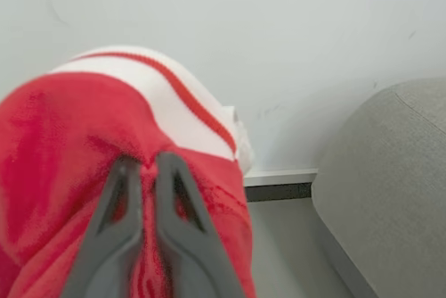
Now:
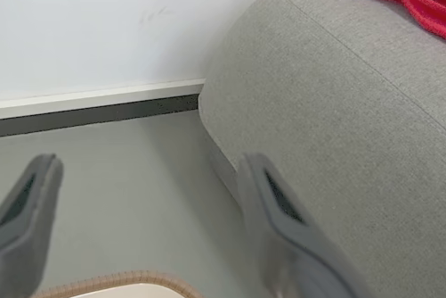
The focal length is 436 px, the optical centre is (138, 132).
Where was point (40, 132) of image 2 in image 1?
hidden
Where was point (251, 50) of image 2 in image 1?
[364, 144]
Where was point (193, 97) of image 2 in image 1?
[306, 185]
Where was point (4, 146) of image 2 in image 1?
hidden
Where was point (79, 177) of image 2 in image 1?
hidden
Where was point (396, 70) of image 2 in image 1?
out of view
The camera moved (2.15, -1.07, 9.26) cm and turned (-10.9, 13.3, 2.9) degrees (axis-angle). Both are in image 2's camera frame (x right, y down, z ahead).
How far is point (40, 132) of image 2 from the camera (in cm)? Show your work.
In image 1: hidden, so can't triangulate
Estimated depth ≈ 73.0 cm
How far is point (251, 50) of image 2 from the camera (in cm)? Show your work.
In image 1: (364, 144)
Lens distortion: small
With the camera's turn undone = (364, 144) rotated by (10.9, -13.3, -2.9) degrees = (248, 54)
Disparity in y = 54 - 50 = 4 px, too small to triangulate
Estimated depth ≈ 55.5 cm
